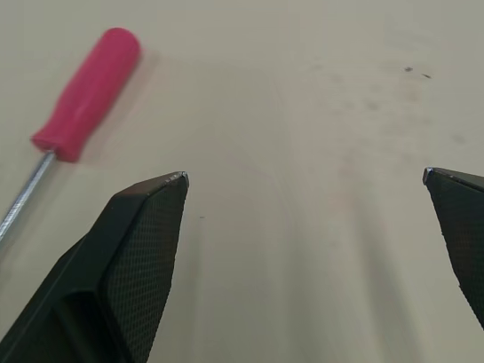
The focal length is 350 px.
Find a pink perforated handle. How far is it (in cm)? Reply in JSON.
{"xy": [88, 97], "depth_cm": 18.0}
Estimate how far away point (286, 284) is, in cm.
13.6
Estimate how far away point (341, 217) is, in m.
0.155
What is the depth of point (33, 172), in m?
0.166
